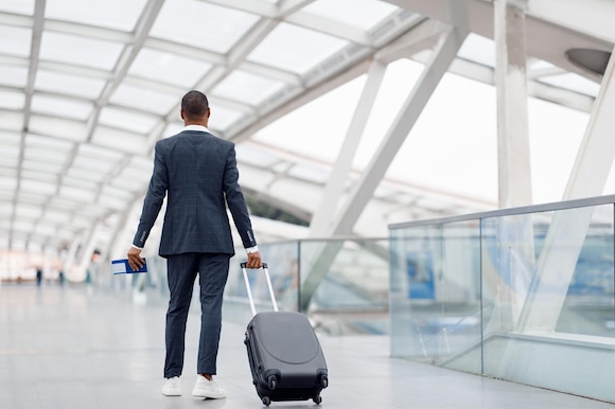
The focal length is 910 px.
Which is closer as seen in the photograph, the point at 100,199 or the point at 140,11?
the point at 140,11

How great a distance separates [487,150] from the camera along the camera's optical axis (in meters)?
30.7

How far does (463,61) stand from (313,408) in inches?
508

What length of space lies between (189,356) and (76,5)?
8.73m

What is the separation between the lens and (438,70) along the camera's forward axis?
1380cm

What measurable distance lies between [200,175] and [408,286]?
11.9 feet

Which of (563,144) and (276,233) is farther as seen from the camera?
(276,233)

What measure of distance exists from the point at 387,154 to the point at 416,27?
2.17 meters

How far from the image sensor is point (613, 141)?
834 centimetres

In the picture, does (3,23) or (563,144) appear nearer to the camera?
(3,23)

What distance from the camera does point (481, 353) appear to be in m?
7.40

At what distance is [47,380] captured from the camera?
21.7ft

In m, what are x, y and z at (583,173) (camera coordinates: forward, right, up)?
(8.47, 2.58, 0.29)

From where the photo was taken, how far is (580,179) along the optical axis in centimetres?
847

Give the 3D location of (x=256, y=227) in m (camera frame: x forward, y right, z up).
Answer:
(41.71, -2.37, -1.05)

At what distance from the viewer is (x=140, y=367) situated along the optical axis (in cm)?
775

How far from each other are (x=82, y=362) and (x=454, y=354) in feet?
10.8

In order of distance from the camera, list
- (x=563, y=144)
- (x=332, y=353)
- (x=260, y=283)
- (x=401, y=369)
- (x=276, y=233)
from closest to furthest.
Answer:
(x=401, y=369) < (x=332, y=353) < (x=260, y=283) < (x=563, y=144) < (x=276, y=233)

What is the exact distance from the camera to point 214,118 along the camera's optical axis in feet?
76.8

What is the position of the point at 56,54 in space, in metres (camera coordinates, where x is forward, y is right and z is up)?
(18.70, -5.18, 3.10)

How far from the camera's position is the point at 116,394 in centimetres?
587

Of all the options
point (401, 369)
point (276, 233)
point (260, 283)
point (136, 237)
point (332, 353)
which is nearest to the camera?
point (136, 237)

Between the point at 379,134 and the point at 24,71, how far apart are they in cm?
1236
